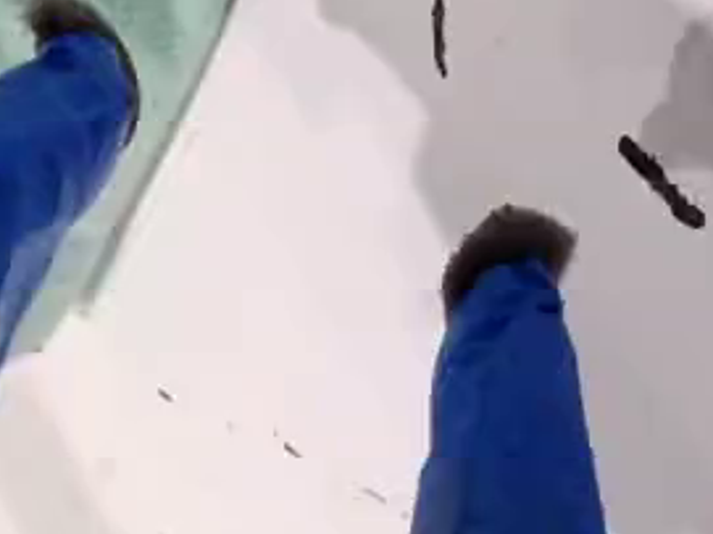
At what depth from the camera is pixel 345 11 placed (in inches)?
7.22

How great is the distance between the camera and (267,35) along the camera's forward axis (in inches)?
7.67

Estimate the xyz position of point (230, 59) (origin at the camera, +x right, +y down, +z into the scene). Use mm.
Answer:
(-19, -31, 201)

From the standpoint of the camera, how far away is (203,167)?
211 millimetres

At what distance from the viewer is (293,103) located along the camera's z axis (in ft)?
0.638

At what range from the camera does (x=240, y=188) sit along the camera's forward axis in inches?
8.13

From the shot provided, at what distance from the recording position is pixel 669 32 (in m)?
0.153

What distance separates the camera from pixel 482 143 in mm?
174

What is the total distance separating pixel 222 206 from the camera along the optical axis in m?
0.211

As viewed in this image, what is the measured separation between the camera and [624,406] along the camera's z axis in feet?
0.560
